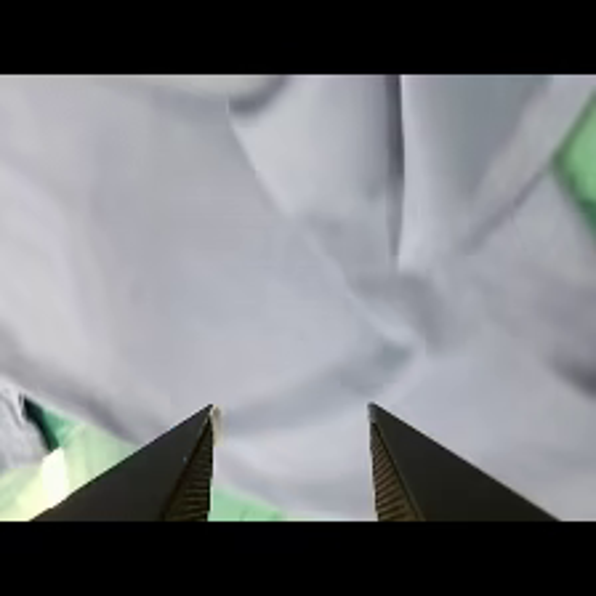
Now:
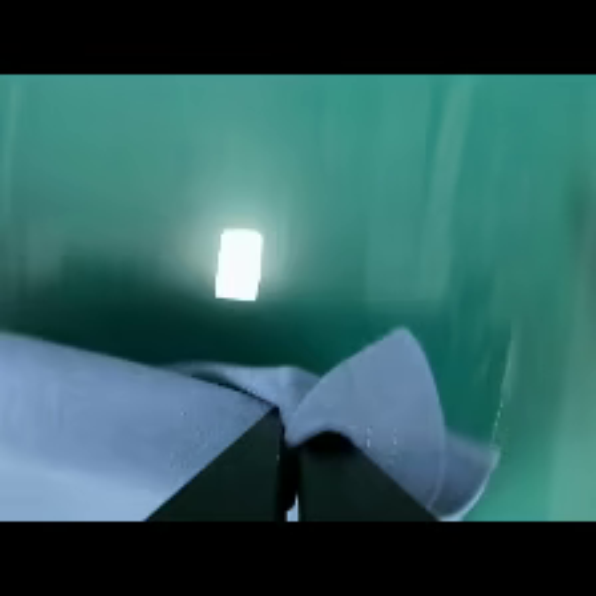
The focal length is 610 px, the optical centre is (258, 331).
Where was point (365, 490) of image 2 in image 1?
on the gripper
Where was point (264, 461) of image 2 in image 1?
on the gripper
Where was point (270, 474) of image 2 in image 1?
on the gripper
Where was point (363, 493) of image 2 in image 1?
on the gripper
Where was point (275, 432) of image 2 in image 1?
on the gripper
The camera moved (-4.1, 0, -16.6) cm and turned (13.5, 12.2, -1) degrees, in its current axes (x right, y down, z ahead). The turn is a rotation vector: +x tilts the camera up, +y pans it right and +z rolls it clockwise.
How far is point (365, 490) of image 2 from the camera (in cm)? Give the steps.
Match in image 1: it moves with the camera, so can't triangulate
Depth: about 11.3 cm
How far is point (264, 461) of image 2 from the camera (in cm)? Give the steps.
Match in image 1: it moves with the camera, so can't triangulate
Depth: about 12.8 cm
